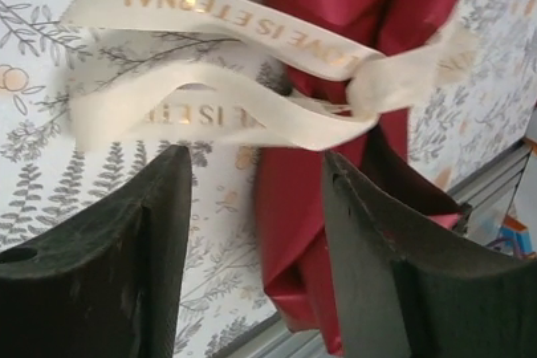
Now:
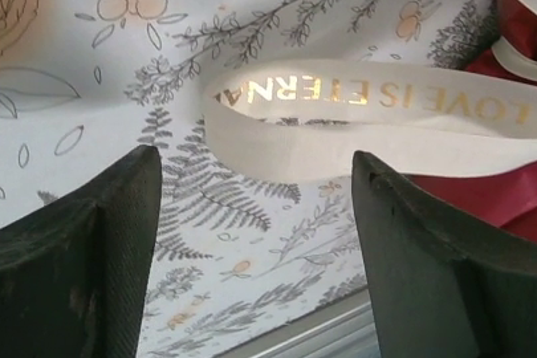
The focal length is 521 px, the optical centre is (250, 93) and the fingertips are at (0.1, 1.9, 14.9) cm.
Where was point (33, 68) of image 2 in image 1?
out of view
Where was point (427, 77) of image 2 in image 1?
[232, 100]
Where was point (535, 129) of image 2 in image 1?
[315, 134]
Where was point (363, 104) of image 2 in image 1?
[188, 123]
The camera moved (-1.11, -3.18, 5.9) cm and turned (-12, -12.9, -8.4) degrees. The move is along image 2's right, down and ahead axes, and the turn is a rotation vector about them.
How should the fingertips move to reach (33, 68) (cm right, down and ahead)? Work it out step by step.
Match in image 1: out of view, so can't triangulate
Depth by eye ≈ 13.7 cm
Right of the camera = (x − centre x) × depth ÷ focal length = (33 − 250) × 13.7 ÷ 521 = -5.7 cm
Down from the camera = (y − centre y) × depth ÷ focal length = (68 − 93) × 13.7 ÷ 521 = -0.7 cm
From the fingertips = (right, down, depth) − fingertips = (-5.7, -0.7, 13.7) − (0.1, 1.9, 14.9) = (-5.8, -2.6, -1.2) cm
Would the fingertips close on that exact spot? no
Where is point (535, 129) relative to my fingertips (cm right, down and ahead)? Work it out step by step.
Match in image 1: (315, 134)
Lens distortion: small
With the camera's turn undone = (315, 134) rotated by (12, 12.9, 8.4) degrees = (441, 42)
Shift in x = 441 − 535 = -94 px
Pixels from centre = 441 − 250 = 191 px
Depth = (focal length × move right − pixels from centre × move ahead) ÷ shift = (521 × (-1.11) − 191 × 5.9) ÷ (-94) = (-578.31 − 1126.9) ÷ (-94) = -1705.21 ÷ (-94) = 18.1 cm
Right of the camera = (x − centre x) × depth ÷ focal length = (535 − 250) × 18.1 ÷ 521 = 9.9 cm
Down from the camera = (y − centre y) × depth ÷ focal length = (129 − 93) × 18.1 ÷ 521 = 1.3 cm
From the fingertips = (right, down, depth) − fingertips = (9.9, 1.3, 18.1) − (0.1, 1.9, 14.9) = (9.8, -0.6, 3.2) cm
Would the fingertips close on that exact spot? no
